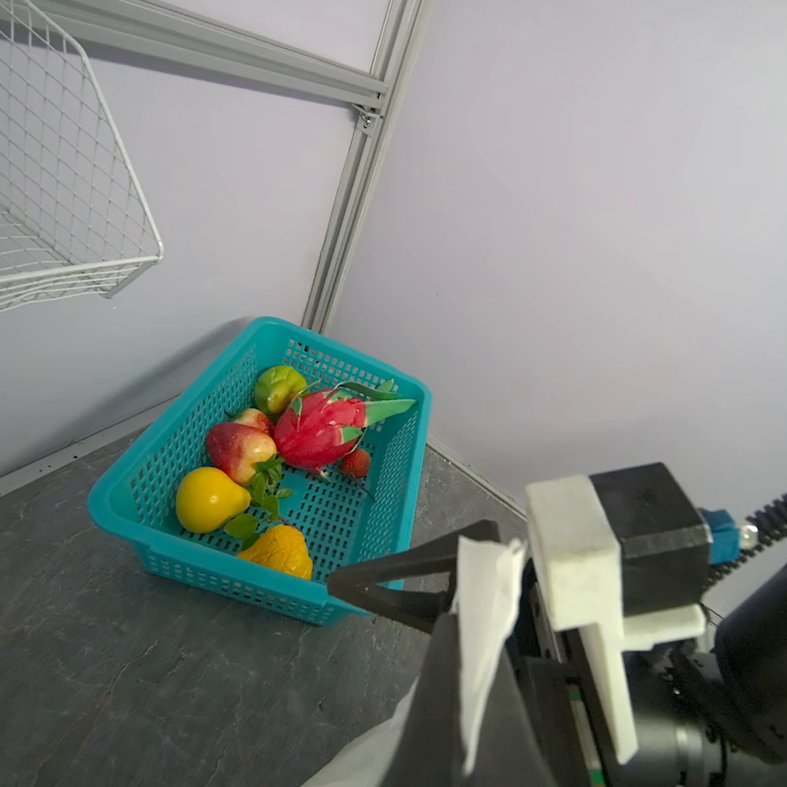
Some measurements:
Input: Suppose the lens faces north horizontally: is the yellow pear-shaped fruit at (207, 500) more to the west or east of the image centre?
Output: West.
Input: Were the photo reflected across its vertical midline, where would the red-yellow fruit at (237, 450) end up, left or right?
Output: Right.
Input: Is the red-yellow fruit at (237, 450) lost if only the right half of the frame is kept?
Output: Yes.
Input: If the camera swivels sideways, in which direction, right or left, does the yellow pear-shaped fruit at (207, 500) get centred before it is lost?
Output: Left.
